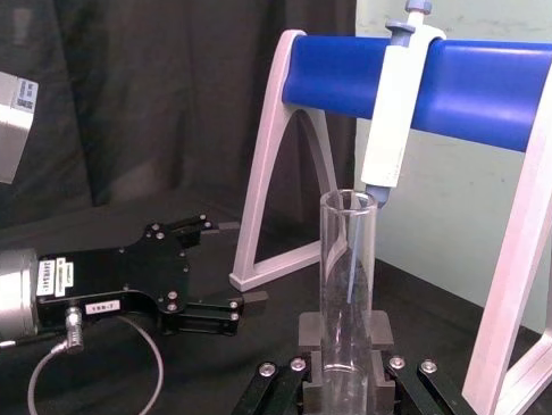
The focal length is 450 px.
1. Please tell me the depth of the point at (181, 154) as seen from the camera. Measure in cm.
79.6cm
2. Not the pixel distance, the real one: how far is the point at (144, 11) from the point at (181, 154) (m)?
0.238m
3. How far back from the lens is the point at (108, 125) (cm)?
70.9cm
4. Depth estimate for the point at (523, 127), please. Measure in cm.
26.8cm
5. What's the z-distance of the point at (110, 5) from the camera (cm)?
64.8cm
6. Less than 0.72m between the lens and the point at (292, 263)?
Yes
